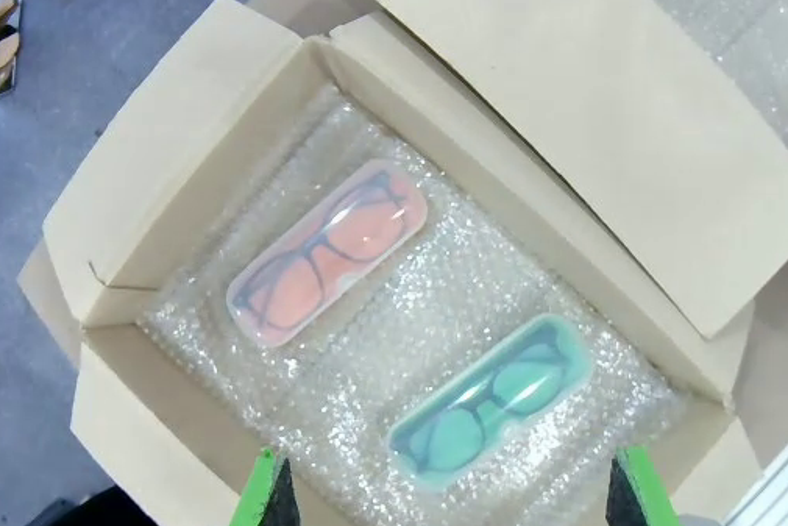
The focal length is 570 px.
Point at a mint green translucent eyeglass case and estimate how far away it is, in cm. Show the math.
Position in the image: (487, 401)
Edges: (404, 462), (578, 336)
Apparent size = √((578 - 404)² + (462 - 336)²) = 215 px
Real size ≈ 14.9 cm
Depth = focal length × real size / apparent size = 570 × 14.9 / 215 = 39.5 cm
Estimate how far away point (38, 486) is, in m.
1.413
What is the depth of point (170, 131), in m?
0.328
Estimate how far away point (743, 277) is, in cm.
31.1
